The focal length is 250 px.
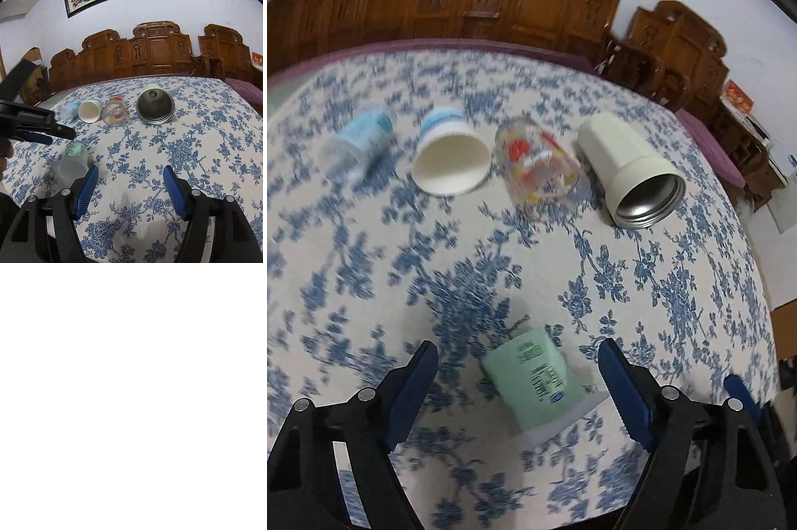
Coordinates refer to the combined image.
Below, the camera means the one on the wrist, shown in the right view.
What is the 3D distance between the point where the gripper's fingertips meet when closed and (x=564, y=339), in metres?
0.080

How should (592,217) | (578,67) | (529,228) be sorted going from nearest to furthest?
(529,228)
(592,217)
(578,67)

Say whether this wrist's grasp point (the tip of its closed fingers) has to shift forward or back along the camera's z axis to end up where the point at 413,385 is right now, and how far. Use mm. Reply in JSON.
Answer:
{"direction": "back", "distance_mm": 49}

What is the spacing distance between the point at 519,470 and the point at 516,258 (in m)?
0.178

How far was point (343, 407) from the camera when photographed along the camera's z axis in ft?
0.183

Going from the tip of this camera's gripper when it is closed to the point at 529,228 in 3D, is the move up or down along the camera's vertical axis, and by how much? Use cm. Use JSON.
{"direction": "up", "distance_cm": 7.5}

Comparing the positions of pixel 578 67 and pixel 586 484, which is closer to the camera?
pixel 586 484

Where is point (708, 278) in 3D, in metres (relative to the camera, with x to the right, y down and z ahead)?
(0.248, 0.016, 0.290)

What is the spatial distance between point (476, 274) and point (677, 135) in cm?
61.0

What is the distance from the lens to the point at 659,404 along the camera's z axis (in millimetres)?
67

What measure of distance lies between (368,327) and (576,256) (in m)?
0.194

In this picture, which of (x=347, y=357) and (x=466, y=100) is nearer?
(x=347, y=357)

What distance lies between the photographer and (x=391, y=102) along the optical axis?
27.7 cm

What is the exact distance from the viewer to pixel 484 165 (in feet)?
0.711

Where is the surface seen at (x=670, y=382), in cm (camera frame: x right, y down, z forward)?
(14.4, 11.8, 20.7)

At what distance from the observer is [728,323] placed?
27.0 cm

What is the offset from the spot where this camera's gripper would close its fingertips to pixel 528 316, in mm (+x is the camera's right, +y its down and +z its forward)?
(4, 0, 70)

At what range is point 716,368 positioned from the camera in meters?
0.233

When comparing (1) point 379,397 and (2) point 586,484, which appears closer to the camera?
(1) point 379,397

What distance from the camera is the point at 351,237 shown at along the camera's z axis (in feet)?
0.597

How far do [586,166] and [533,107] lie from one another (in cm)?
14.9

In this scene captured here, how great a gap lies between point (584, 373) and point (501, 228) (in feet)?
0.482

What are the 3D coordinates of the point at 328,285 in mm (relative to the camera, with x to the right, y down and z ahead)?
(-170, 15, 159)

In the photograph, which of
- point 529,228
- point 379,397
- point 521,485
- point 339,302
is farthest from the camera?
point 529,228

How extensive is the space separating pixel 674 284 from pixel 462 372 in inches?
9.67

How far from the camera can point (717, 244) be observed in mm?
336

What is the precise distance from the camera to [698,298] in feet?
0.877
